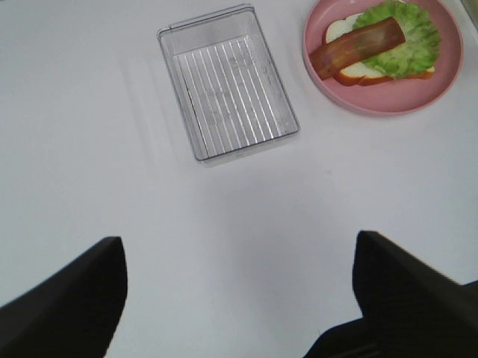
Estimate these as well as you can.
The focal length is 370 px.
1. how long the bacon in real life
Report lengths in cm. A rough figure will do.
12
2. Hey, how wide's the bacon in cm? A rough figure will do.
4
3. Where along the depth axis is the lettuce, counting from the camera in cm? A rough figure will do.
49
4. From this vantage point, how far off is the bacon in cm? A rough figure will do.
49
